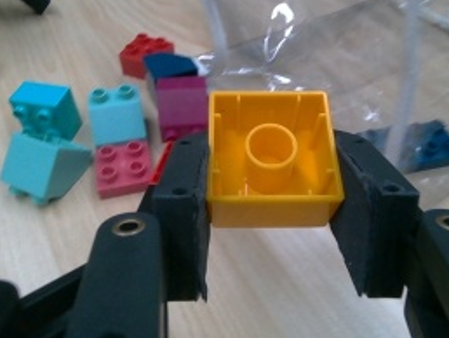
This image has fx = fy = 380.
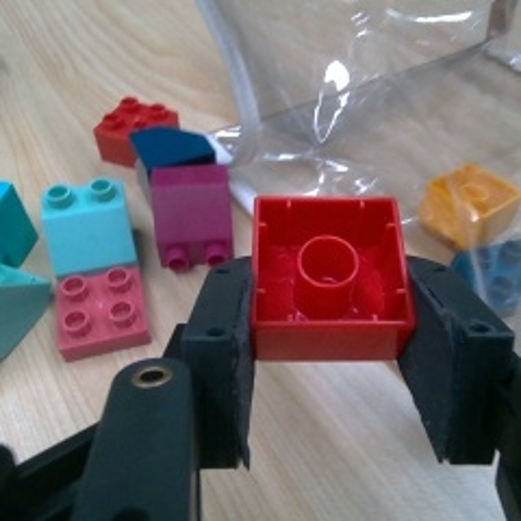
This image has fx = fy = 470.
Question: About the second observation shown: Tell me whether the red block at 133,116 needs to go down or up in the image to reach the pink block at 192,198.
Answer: down

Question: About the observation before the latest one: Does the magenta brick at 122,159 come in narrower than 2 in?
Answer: yes

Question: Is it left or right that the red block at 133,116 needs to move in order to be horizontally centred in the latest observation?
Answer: right

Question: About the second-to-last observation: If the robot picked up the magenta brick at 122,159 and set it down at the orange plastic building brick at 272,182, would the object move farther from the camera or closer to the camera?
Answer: closer

